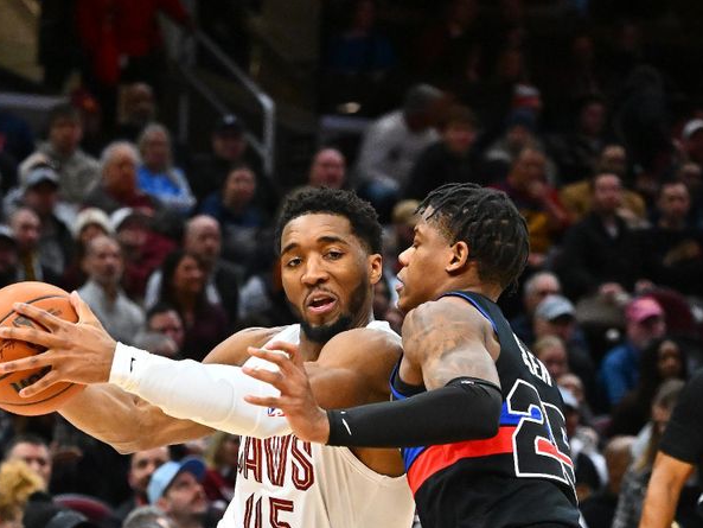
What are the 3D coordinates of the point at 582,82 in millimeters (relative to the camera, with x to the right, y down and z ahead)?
(2249, -1765, 35334)

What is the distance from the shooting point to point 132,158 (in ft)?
81.7

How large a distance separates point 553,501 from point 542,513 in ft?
0.29

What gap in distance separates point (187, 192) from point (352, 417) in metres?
17.8

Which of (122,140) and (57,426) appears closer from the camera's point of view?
(57,426)

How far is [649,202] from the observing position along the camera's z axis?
30127mm

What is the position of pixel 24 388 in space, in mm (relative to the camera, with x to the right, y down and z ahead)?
(-847, 322, 9392)

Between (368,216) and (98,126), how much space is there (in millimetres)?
17155

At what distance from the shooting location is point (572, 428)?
21.7 m

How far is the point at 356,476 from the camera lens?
10334mm

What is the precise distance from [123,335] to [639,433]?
3191 mm

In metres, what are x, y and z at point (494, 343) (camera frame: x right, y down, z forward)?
(0.36, 0.20, 9.20)

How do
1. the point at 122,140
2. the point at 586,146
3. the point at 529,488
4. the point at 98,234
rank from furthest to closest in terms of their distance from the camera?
the point at 586,146, the point at 122,140, the point at 98,234, the point at 529,488

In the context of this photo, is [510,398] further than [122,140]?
No

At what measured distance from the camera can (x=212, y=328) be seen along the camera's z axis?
22.6 metres

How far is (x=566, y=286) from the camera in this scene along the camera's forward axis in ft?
85.2

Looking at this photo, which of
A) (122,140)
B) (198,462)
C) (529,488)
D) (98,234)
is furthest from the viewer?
(122,140)

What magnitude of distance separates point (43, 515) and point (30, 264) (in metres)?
5.76

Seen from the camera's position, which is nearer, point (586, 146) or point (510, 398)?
point (510, 398)

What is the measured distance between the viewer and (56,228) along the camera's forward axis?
938 inches

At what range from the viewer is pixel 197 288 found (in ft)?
74.6

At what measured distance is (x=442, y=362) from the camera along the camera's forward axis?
890cm

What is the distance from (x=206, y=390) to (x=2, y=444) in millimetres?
10205
